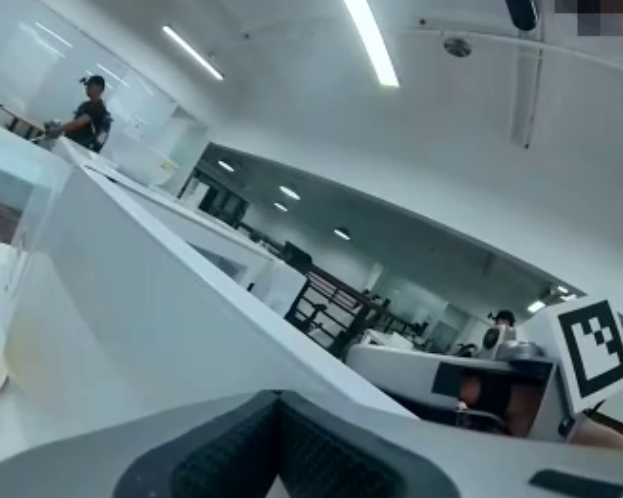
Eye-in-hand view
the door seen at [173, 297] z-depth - 0.14 meters
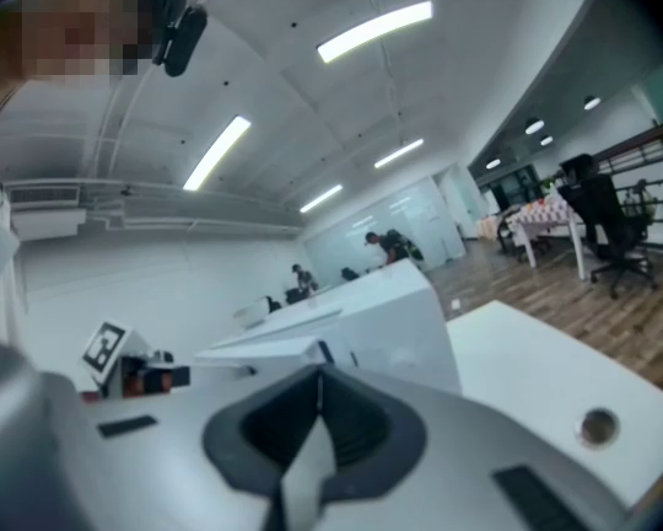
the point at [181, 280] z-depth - 2.59 meters
